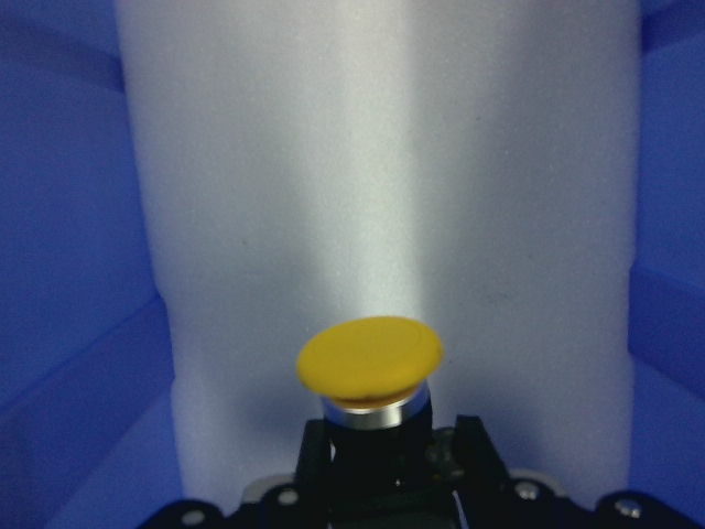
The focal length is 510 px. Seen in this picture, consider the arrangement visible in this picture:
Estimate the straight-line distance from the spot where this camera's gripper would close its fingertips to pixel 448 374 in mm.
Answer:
45

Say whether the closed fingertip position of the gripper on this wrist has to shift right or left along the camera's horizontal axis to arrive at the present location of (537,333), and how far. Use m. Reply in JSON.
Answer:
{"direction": "right", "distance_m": 0.056}

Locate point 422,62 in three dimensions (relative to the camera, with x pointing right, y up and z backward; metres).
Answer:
(0.023, 0.068, -0.174)

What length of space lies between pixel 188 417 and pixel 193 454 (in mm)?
16

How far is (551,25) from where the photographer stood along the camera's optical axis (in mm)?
171

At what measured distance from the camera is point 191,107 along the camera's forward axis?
176mm

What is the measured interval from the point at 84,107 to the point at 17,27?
0.030 m

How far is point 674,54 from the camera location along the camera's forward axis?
15.5 centimetres

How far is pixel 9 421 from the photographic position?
110 mm

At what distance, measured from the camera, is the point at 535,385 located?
19.4cm

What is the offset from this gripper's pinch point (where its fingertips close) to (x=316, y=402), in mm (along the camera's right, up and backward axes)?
(-26, 5, -34)

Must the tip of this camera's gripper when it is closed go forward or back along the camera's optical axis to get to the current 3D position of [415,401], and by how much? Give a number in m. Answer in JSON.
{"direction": "back", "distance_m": 0.021}

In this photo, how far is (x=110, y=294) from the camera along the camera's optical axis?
6.15 inches

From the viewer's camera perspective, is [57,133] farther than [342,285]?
No

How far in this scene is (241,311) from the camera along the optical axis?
0.188 m

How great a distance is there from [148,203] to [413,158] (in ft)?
0.311

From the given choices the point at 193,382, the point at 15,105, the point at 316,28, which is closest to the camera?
the point at 15,105

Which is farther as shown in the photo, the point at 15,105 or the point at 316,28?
the point at 316,28

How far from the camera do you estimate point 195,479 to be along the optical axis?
0.199 meters

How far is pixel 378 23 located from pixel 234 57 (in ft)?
0.164

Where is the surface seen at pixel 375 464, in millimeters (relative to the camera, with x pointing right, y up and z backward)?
(5, -54, -137)

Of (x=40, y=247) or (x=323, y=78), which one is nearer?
(x=40, y=247)

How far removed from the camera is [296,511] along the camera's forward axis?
0.107 metres

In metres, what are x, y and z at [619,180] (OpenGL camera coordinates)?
(0.093, 0.030, -0.179)

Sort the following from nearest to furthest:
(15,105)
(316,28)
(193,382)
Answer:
(15,105)
(316,28)
(193,382)

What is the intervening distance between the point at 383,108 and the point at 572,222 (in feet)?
0.256

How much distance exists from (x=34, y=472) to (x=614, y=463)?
0.196m
